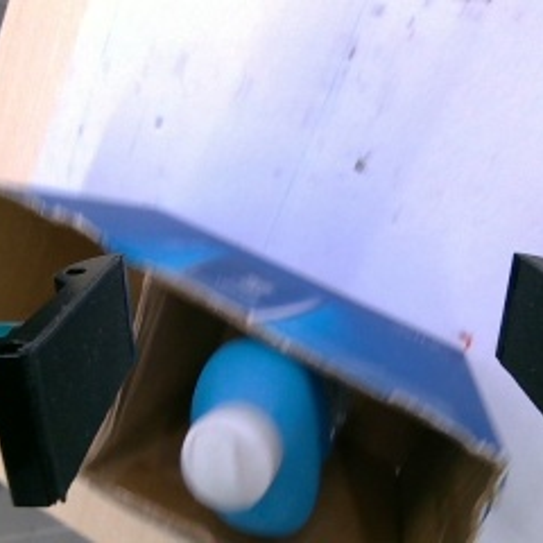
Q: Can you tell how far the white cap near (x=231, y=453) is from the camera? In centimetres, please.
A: Looks like 15.9 cm.
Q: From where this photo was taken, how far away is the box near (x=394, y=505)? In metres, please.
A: Depth: 0.292 m.
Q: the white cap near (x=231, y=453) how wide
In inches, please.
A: About 1.2 in, judging by the image.
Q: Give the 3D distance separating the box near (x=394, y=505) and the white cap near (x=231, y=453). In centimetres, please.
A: roughly 17.8 cm
